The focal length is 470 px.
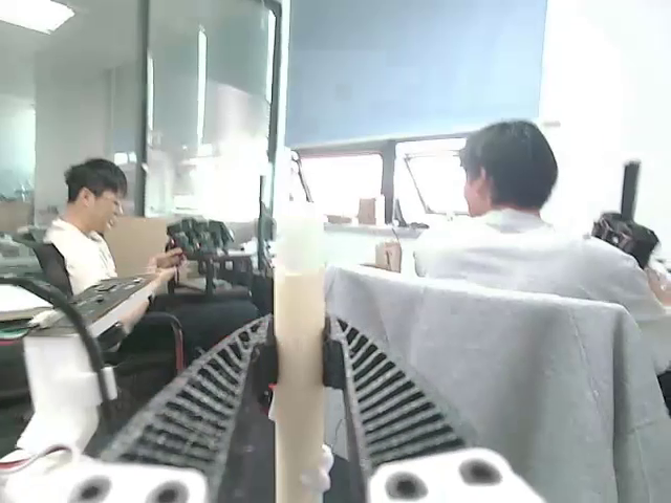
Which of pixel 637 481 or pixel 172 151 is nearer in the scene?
pixel 637 481

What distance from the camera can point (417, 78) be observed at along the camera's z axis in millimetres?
2471

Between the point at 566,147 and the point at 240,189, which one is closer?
the point at 566,147

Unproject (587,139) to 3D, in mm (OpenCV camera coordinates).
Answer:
(1069, -437, 1979)

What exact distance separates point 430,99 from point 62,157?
6.200ft

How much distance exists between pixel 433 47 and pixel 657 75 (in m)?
1.009

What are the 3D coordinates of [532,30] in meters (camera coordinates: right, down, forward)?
(0.901, -0.953, 2.122)

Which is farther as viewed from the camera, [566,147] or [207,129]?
[207,129]

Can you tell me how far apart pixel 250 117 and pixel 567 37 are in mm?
1885

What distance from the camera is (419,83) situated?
2.461 metres

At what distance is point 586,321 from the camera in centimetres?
53.5

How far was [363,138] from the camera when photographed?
2.673 metres

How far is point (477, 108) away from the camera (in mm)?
2272

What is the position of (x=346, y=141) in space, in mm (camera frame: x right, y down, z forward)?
(100, -598, 2744)

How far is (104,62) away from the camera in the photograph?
255.3 cm

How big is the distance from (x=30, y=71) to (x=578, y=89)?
8.323 feet

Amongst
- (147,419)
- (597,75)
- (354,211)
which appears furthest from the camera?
(354,211)

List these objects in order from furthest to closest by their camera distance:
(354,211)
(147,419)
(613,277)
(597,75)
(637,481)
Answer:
(354,211), (597,75), (613,277), (637,481), (147,419)

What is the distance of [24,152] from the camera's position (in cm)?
231.6

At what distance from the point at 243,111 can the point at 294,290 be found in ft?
10.331

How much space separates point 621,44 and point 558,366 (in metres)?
1.886

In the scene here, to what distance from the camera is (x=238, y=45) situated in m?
3.086

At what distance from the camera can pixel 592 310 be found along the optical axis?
53.5 centimetres
